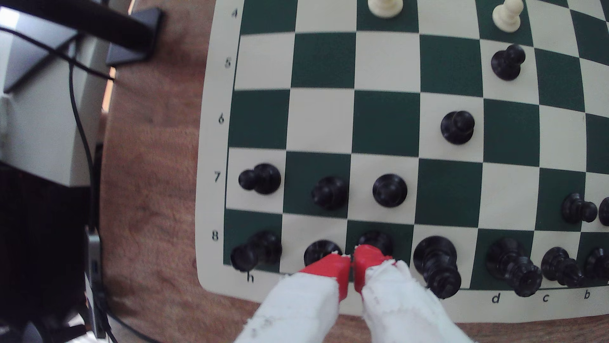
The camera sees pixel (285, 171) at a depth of 22 centimetres.
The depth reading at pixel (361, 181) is 21 centimetres.
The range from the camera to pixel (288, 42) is 21 centimetres.
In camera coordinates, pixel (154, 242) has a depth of 24 centimetres.
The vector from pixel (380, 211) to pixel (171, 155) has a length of 13 centimetres.
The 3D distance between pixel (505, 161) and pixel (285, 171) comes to 12 centimetres.
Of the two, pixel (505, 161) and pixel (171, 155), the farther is pixel (171, 155).
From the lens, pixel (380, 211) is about 21 centimetres away.
